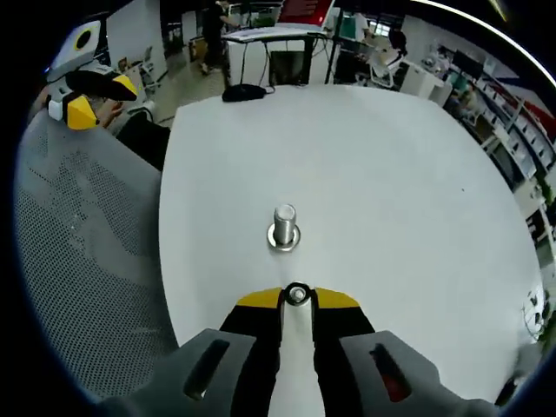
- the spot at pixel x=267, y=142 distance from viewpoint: 30.8 centimeters.
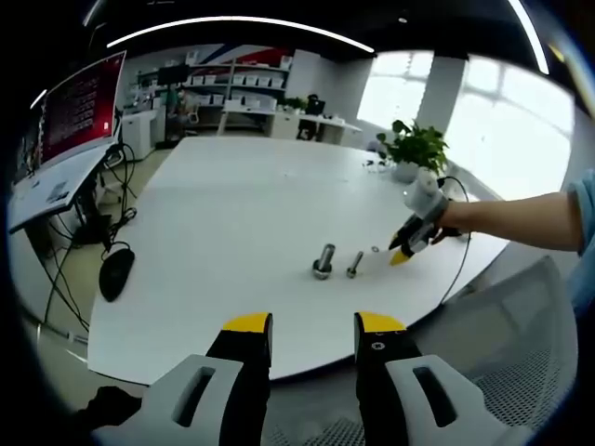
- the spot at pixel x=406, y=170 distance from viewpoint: 96.7 centimeters.
